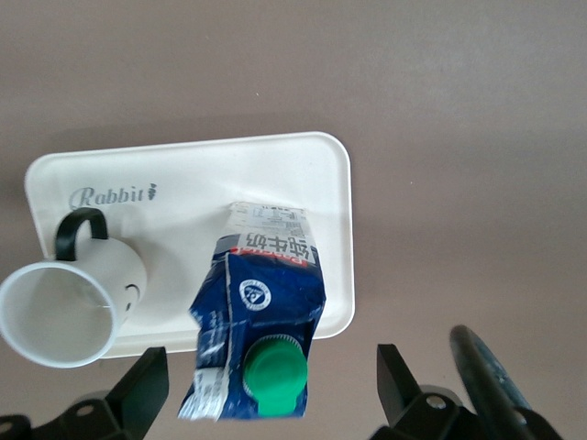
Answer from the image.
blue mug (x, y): Blue mug not found.
green-capped milk in frame: True.
can see the cup: True.
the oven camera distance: Oven not found.
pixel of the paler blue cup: Not in view.
